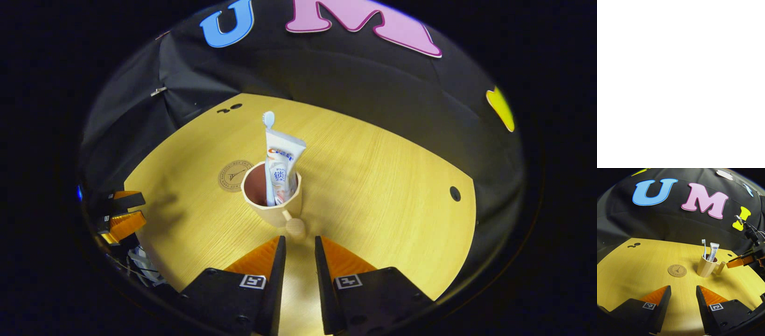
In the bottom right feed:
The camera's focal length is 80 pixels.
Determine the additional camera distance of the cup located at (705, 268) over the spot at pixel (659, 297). about 20.9 centimetres
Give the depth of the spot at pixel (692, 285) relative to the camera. about 27.2 centimetres
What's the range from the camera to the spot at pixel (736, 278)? about 32.7 centimetres
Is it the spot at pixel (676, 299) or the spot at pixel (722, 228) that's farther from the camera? the spot at pixel (722, 228)
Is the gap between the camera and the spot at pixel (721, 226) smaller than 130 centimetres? yes
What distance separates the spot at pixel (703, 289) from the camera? about 11.9 centimetres
